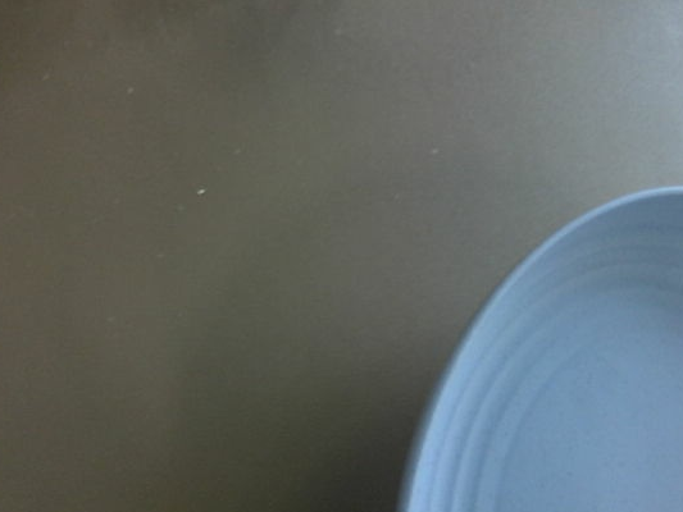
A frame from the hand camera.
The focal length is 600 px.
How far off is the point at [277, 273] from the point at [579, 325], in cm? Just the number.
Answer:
11.0
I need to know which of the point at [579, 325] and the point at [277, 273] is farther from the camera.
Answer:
point at [277, 273]
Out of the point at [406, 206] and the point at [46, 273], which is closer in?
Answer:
point at [46, 273]
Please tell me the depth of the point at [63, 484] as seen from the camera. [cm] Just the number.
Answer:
19.3
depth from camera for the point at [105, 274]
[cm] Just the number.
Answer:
20.8
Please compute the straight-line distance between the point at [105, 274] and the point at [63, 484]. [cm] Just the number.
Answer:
7.0
